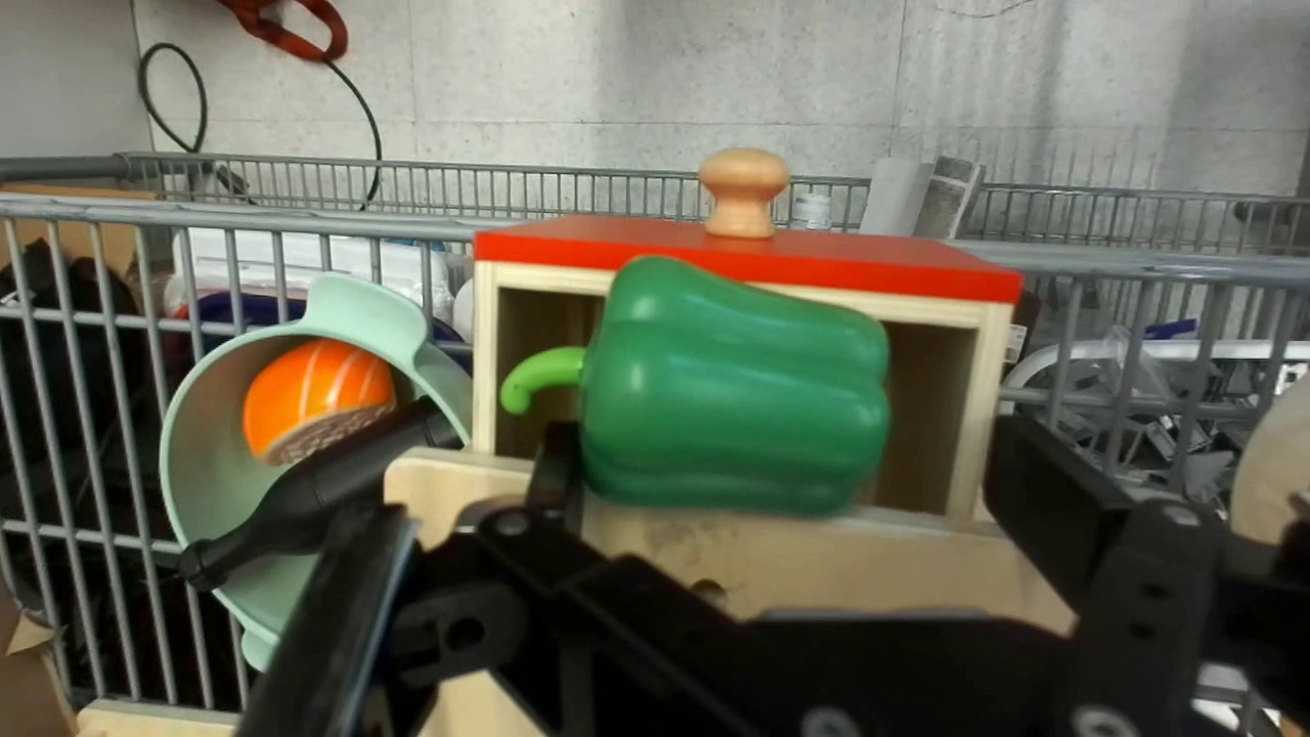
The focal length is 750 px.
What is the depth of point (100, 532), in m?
0.333
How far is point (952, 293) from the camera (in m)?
0.148
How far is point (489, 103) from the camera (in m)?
0.948
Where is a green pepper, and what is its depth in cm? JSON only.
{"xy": [730, 372], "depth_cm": 13.5}
